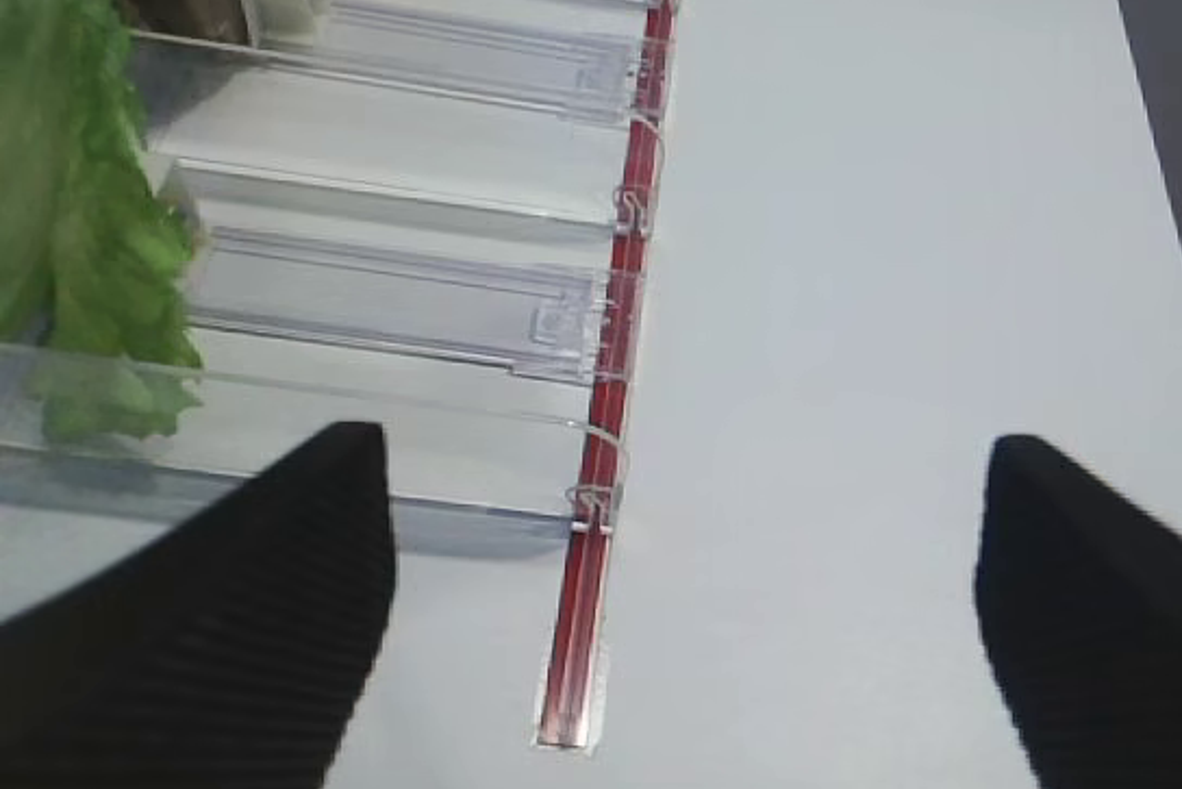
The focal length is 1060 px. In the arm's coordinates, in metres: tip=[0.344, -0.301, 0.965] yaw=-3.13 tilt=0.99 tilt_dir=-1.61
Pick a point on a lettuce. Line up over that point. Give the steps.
Lettuce: at (94, 251)
Where the gripper would land: (640, 765)
Offset right in the image ≈ -0.134 m
Offset up in the image ≈ 0.098 m
Image right, in the arm's axes = (cos(yaw), sin(yaw)) = (cos(-3.13), sin(-3.13)) = (-1.000, -0.012)
Image up, in the arm's axes = (-sin(yaw), cos(yaw)) = (0.012, -1.000)
Move = offset right · image right + offset up · image up = -0.134 · (-1.000, -0.012) + 0.098 · (0.012, -1.000) = (0.135, -0.096) m
Goal = tip + move = (0.344, -0.301) + (0.135, -0.096) = (0.479, -0.397) m
Distance to move = √(0.135² + (-0.096)²) = 0.166 m
Lined up before moving (within 0.02 m)? 0.166 ≥ 0.02, so no
